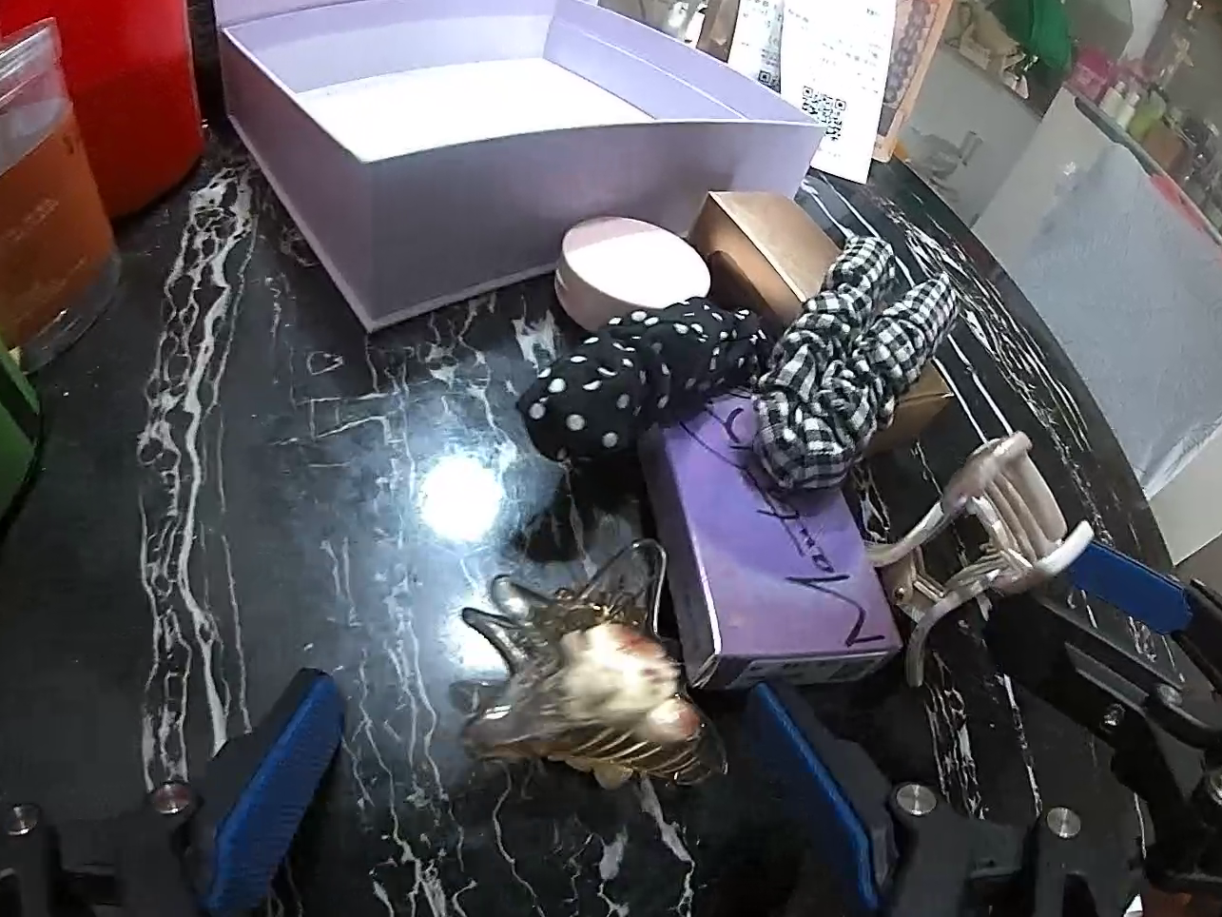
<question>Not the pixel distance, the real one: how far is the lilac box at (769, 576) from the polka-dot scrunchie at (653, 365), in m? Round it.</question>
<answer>~0.05 m</answer>
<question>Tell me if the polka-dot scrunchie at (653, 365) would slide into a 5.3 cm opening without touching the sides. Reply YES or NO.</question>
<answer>YES</answer>
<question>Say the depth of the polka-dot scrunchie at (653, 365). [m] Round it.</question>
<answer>~0.13 m</answer>
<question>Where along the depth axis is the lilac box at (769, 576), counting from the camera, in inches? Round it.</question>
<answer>~5 in</answer>
